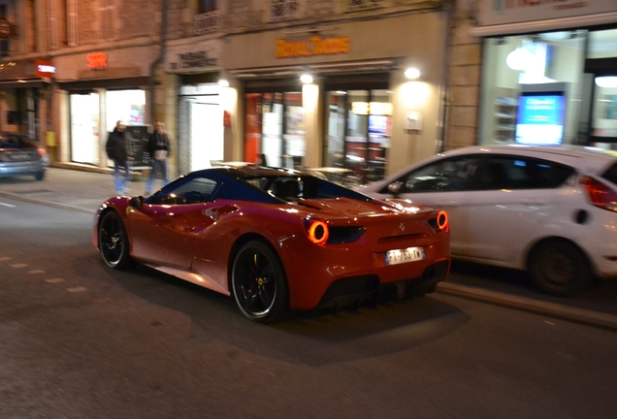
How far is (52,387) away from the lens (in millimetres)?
3971

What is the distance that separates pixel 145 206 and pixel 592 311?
4751mm

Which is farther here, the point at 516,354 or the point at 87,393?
the point at 516,354

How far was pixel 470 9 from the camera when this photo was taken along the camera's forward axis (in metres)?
11.5

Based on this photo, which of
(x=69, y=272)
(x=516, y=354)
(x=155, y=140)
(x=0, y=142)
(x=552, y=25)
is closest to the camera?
(x=516, y=354)

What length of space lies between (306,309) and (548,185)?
305 centimetres

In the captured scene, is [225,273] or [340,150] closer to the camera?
[225,273]

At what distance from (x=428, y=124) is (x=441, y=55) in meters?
1.38

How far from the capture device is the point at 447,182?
740 centimetres

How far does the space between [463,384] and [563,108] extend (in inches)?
329

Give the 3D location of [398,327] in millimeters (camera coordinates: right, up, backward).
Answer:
(782, -1027, -5297)

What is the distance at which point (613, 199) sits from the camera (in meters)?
5.99

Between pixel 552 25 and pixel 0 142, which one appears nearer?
pixel 552 25

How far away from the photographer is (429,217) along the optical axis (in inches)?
220

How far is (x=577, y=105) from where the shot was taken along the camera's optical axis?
36.2 ft

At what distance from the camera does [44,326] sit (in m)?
5.18

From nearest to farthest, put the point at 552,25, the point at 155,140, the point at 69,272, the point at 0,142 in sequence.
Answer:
1. the point at 69,272
2. the point at 552,25
3. the point at 155,140
4. the point at 0,142

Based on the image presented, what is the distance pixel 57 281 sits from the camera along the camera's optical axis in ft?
21.9

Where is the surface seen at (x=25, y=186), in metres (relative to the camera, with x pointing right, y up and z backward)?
(-7.85, 0.63, -16.88)

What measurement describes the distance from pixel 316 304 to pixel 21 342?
91.9 inches

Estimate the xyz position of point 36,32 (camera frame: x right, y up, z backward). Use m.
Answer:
(-11.07, 7.20, -24.73)

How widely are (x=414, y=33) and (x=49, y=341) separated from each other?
9.89m

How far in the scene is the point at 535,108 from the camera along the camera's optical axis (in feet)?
37.4
